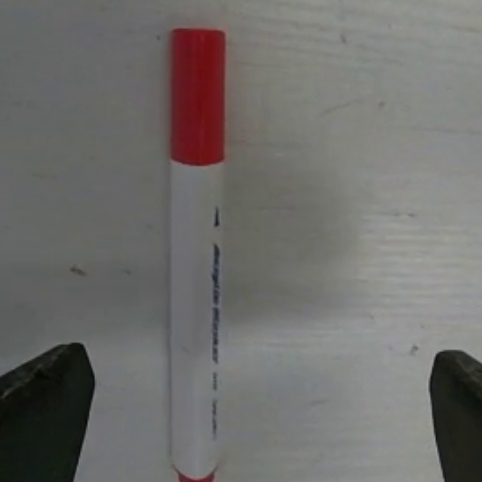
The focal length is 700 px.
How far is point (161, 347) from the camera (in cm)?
19.1
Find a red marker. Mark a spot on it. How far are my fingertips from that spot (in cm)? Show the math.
Where the fingertips would meet: pixel (257, 364), depth: about 14.9 cm
Red marker: pixel (199, 47), depth: about 16.0 cm
Ahead = object depth - fingertip depth = 16.0 - 14.9 = 1.1 cm
Right of the fingertips: about -1.4 cm
Down from the fingertips: about -7.1 cm
Distance = sqrt(ahead^2 + right^2 + down^2) = sqrt(1.1^2 + (-1.4)^2 + (-7.1)^2) = 7.3 cm
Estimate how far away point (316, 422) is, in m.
0.21
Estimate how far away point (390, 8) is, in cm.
16.9
